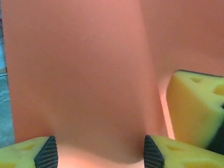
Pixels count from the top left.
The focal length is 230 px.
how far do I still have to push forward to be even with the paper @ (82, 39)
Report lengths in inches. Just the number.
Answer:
0.5
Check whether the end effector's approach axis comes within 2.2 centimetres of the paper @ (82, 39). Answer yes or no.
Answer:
No
